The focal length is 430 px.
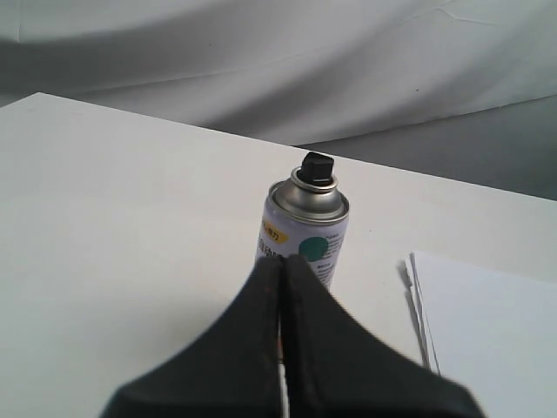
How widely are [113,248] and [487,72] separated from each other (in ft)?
2.677

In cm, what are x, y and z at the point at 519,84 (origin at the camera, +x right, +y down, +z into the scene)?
(50.2, -21.7, 89.7)

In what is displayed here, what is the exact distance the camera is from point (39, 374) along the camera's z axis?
11.57 inches

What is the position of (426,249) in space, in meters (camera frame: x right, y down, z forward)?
(0.175, 0.069, 0.502)

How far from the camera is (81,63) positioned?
97.2 cm

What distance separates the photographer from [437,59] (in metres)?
0.890

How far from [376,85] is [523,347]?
65.2cm

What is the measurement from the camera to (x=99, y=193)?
0.500m

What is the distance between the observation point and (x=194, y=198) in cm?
51.9

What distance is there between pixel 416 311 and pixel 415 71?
2.088ft

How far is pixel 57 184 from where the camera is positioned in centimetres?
50.3

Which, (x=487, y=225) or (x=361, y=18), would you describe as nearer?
(x=487, y=225)

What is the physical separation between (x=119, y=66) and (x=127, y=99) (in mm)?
76

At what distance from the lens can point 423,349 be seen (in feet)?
1.201

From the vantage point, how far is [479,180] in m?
0.995

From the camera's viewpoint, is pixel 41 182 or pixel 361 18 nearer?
pixel 41 182

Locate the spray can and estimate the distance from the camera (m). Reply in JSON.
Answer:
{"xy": [306, 229], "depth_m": 0.273}

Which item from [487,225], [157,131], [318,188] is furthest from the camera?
[157,131]
